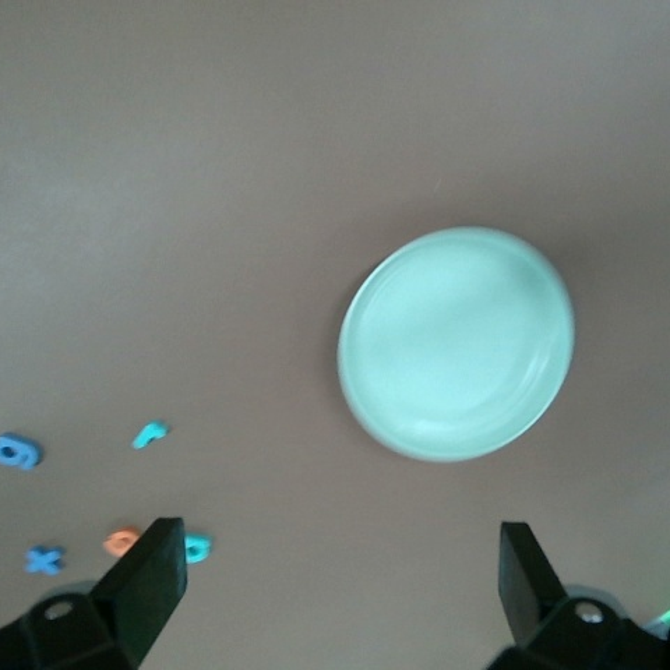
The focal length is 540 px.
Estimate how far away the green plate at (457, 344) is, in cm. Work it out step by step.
Physical size ≈ 20.6 cm
Edges: (368, 432), (544, 257)
Size in pixels = √((544 − 368)² + (432 − 257)²) = 248 px
Depth = focal length × physical size ÷ size in pixels = 540 × 20.6 ÷ 248 = 44.9 cm
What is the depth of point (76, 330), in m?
0.43
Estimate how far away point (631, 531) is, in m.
0.55
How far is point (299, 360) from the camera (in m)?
0.46
